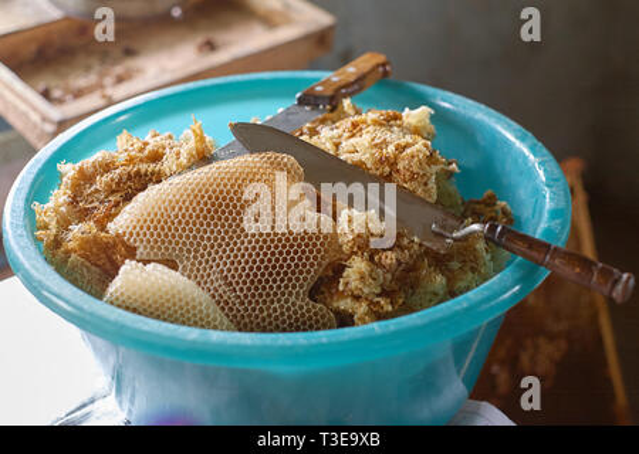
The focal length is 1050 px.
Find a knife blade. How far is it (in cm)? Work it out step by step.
Pixel: (351, 173)
Edges: (232, 125), (453, 230)
Size in the image = sqrt((453 - 232)^2 + (230 - 125)^2) = 245 px
Actual size ≈ 17.2 cm
Distance = focal length * actual size / size in the image = 1050 * 17.2 / 245 = 73.7 cm
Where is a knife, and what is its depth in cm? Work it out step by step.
Pixel: (433, 214)
Edges: (232, 129), (629, 294)
Size in the image = sqrt((629 - 232)^2 + (294 - 129)^2) = 430 px
Actual size ≈ 29.3 cm
Distance = focal length * actual size / size in the image = 1050 * 29.3 / 430 = 71.5 cm
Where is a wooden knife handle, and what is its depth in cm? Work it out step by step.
Pixel: (564, 263)
Edges: (484, 229), (631, 291)
Size in the image = sqrt((631 - 484)^2 + (291 - 229)^2) = 160 px
Actual size ≈ 9.8 cm
Distance = focal length * actual size / size in the image = 1050 * 9.8 / 160 = 64.3 cm
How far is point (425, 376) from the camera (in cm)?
68.3
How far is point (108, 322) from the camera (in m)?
0.631
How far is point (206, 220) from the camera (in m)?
0.711
